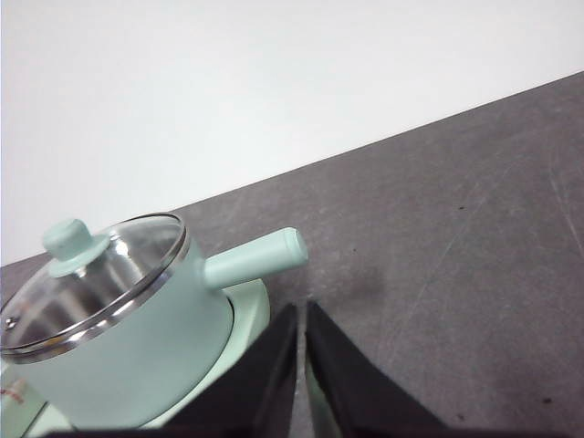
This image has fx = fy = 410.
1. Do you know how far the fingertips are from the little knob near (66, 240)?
0.239 m in a straight line.
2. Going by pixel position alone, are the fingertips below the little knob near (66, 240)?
Yes.
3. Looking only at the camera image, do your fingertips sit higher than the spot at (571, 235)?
No.
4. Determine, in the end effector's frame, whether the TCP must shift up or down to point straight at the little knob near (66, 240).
Go down.
